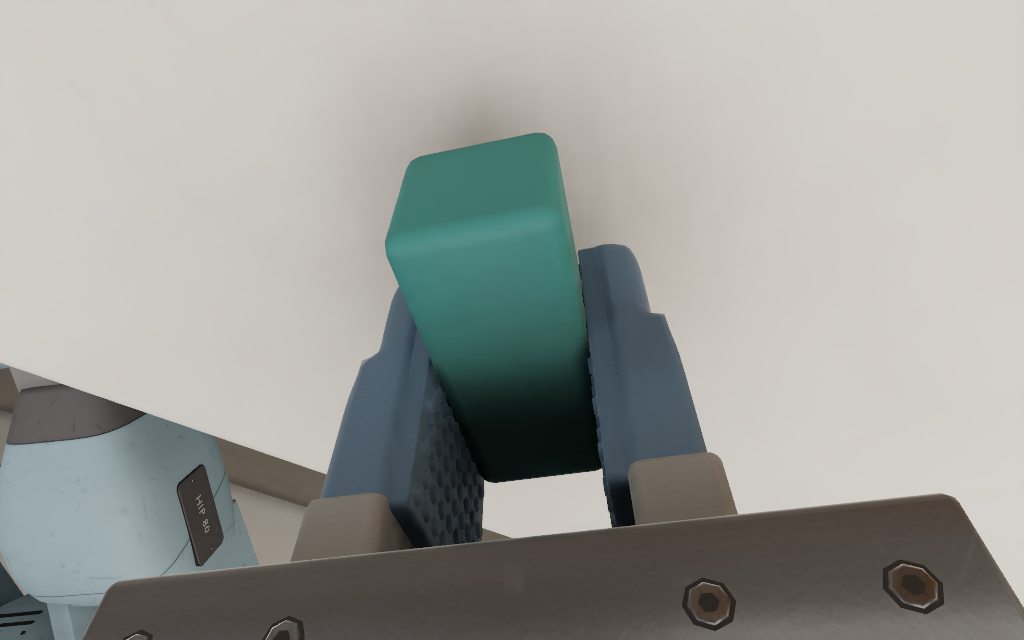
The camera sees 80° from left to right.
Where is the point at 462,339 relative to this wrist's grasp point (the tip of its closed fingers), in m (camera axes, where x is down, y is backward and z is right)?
(0.001, 0.036, -0.011)

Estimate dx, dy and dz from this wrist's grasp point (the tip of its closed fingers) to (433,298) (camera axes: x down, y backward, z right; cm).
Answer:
(-0.5, 4.1, -1.5)

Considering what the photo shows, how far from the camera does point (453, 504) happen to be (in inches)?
4.01

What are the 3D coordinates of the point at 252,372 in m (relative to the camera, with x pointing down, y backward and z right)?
(0.015, -0.181, -0.076)

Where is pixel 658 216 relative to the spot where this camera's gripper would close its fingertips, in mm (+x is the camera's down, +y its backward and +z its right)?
(-27, -13, 31)

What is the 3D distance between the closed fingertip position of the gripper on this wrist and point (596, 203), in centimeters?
3.5

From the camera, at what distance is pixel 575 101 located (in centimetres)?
12.7

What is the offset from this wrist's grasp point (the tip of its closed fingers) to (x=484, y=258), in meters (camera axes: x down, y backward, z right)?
(-0.011, 0.046, -0.007)

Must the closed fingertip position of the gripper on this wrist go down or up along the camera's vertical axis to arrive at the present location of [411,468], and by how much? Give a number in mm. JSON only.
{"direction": "down", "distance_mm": 19}

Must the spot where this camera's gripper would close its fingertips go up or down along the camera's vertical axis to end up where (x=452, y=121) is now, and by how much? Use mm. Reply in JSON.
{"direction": "up", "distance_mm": 44}

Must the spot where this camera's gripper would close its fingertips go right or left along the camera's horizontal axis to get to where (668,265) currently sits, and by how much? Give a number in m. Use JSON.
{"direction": "right", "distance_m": 0.036}

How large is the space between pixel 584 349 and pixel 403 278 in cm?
3.1

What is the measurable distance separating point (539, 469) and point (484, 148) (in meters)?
0.060

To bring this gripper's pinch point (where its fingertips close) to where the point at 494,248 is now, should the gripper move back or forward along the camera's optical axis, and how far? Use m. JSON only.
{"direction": "back", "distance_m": 0.047}

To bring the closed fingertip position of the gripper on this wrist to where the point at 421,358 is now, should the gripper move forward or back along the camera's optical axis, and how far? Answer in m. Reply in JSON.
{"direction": "back", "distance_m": 0.028}

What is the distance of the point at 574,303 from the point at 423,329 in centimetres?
2.4

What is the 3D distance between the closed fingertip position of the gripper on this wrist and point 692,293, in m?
0.053

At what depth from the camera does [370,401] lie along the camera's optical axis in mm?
97

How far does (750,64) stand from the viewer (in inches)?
4.80

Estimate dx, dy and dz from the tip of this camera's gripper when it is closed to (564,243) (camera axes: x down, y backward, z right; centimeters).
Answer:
(-1.3, 4.6, 0.4)
